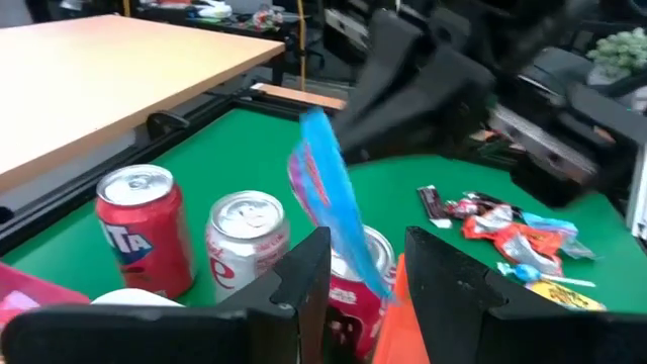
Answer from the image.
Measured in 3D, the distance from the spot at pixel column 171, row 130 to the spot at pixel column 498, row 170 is 58.6 cm.
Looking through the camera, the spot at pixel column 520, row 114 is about 15.4 cm away.
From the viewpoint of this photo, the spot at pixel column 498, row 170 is 58.9 cm away.
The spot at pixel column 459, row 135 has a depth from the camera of 16.2 cm.
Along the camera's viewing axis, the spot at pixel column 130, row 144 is 59.3 cm out.
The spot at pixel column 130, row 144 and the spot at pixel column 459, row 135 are 60.6 cm apart.
